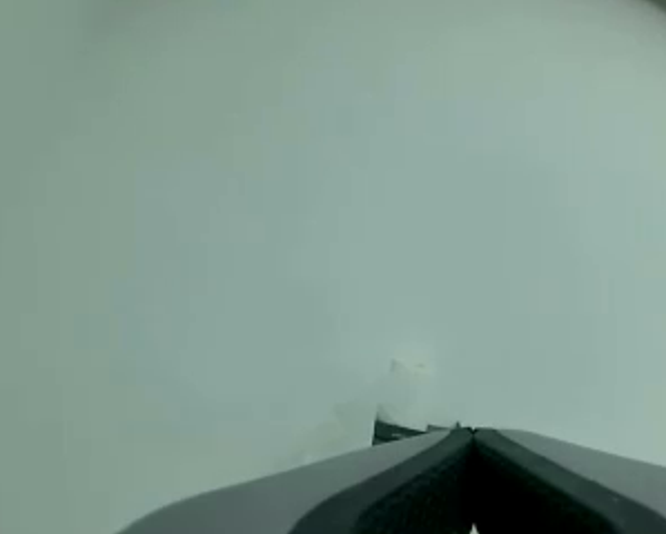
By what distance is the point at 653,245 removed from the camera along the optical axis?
495 millimetres

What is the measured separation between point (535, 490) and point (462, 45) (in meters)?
0.881

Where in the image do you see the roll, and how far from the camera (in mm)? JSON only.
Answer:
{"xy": [404, 374], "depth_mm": 541}

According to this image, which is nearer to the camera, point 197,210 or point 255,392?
point 255,392

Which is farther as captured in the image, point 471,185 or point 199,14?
point 199,14

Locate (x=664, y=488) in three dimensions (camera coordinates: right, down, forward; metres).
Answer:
(0.066, 0.050, 0.040)

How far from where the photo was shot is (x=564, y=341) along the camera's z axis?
50.2 centimetres

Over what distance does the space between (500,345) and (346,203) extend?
1.249 ft

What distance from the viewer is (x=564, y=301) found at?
1.696 feet

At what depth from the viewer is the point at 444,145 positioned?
624mm

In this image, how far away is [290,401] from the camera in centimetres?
57.1

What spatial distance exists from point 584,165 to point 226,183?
29.14 inches

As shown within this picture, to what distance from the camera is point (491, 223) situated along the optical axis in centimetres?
57.4

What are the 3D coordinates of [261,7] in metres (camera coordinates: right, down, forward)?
(-0.230, -0.652, 0.793)

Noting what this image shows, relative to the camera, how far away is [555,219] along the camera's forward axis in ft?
1.813

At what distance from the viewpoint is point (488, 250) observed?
565 mm

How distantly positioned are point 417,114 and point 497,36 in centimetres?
34.0
